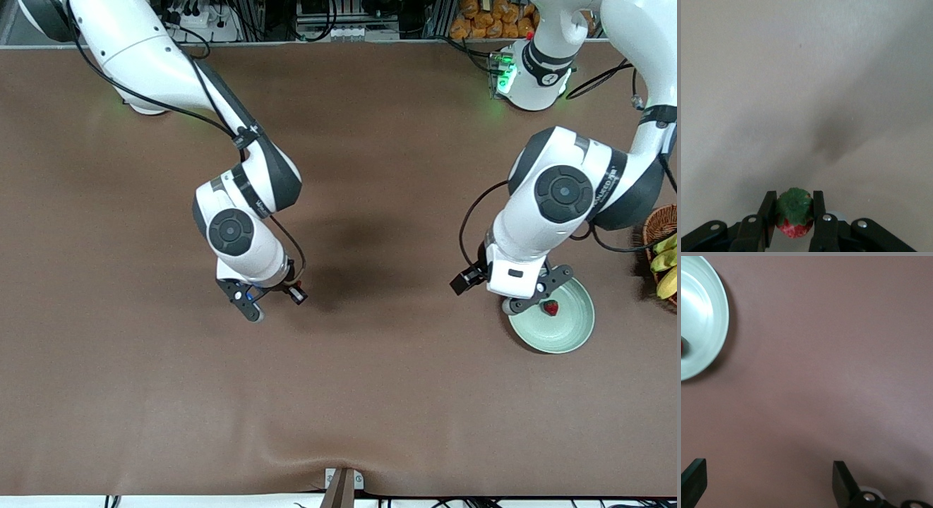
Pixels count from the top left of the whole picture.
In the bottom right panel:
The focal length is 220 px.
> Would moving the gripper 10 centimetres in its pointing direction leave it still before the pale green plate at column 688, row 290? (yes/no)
Yes.
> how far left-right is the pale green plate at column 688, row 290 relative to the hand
0.132 metres to the left, approximately.
